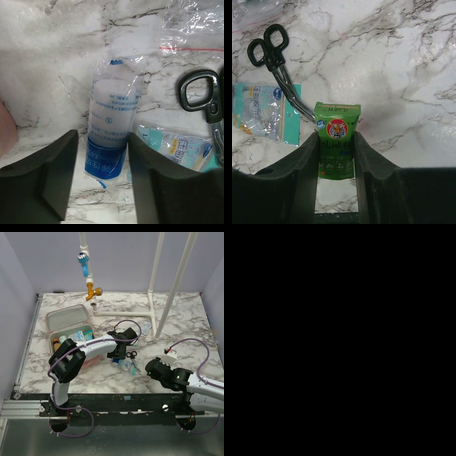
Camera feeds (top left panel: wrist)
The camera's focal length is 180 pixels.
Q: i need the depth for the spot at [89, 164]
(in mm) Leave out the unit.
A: 149
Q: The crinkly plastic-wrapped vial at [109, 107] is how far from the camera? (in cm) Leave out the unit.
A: 12.2
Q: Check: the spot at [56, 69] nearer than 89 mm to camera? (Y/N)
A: N.
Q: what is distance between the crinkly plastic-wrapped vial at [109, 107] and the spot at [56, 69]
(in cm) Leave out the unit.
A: 5.6
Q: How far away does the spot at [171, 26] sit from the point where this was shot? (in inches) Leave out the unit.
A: 4.9
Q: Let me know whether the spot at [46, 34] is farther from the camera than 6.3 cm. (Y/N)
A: Y.
